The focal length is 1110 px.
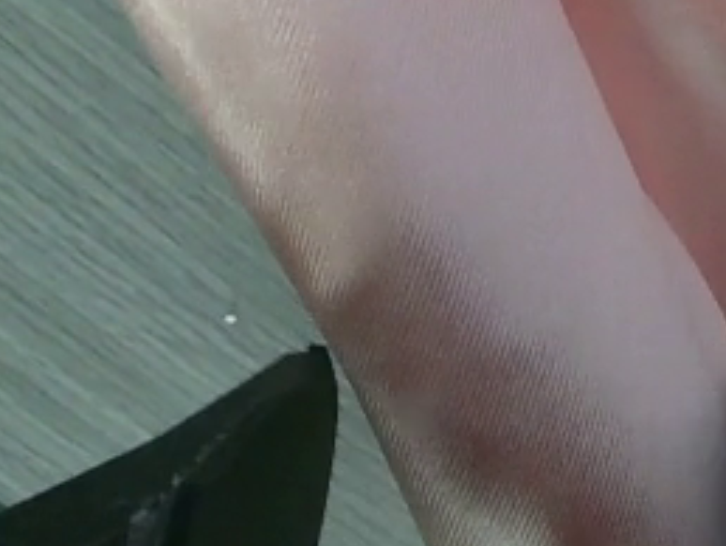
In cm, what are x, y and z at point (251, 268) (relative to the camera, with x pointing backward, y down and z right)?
(-16.4, -0.1, -1.5)

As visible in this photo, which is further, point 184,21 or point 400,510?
point 400,510

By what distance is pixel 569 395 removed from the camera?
11.1 cm

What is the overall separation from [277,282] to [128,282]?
23 millimetres

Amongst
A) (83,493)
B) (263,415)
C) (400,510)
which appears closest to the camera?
(83,493)

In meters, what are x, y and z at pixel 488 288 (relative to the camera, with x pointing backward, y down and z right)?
(-0.112, 0.002, 0.013)

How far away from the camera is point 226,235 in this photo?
0.533 feet

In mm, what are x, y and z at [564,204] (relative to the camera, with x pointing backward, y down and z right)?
(-115, -7, 21)

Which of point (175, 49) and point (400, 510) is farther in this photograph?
point (400, 510)

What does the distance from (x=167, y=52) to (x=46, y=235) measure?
0.06 metres

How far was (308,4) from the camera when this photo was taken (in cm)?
10.9

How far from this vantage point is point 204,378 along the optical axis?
175 mm

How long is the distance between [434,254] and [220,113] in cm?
2.6

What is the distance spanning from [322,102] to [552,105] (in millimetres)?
25

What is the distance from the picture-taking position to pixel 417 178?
0.364ft

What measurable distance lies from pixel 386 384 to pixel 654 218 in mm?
36

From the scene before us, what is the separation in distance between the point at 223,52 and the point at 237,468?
0.133ft

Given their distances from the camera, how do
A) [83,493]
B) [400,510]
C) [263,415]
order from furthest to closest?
[400,510] > [263,415] > [83,493]

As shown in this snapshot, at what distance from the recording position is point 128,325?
17.4 cm

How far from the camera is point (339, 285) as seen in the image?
116mm

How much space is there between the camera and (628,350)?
0.11 metres

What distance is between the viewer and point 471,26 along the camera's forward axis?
0.11 metres
